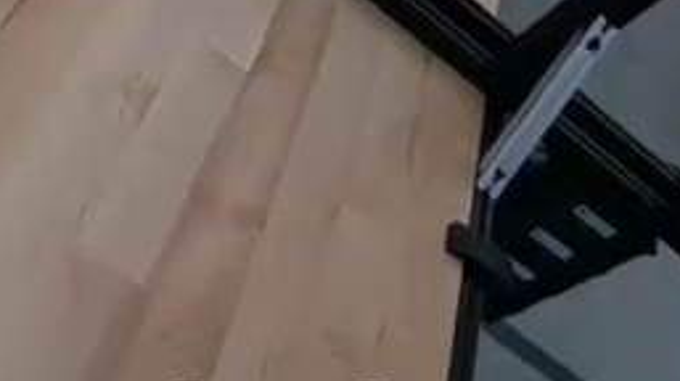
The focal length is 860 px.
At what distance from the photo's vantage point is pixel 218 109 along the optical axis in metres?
0.529

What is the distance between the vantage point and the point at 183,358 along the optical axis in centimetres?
42.0

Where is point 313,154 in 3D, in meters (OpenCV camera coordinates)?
(-0.019, -0.022, 0.566)

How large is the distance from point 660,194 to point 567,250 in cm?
9.1

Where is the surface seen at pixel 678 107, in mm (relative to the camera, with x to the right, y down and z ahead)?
(1189, -285, 3324)

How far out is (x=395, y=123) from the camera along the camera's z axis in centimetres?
64.6

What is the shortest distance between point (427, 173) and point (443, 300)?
4.13 inches

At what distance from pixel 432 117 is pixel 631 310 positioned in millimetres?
1947

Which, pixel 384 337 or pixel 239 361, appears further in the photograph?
pixel 384 337

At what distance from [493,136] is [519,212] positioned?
0.393 feet

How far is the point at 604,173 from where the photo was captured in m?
0.776

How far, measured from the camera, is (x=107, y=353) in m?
0.393

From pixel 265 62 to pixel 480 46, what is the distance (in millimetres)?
235

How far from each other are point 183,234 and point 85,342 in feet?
0.308

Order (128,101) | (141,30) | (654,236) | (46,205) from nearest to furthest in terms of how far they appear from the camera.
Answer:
(46,205), (128,101), (141,30), (654,236)

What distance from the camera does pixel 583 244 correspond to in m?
0.826

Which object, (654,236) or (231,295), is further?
(654,236)

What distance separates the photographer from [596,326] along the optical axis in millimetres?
2309

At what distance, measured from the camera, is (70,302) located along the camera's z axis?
1.290 ft

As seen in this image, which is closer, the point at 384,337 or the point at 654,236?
the point at 384,337

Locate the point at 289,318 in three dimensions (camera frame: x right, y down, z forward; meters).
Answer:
(-0.029, 0.072, 0.480)

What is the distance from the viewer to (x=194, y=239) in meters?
0.465

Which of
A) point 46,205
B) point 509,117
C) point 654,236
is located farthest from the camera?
point 654,236
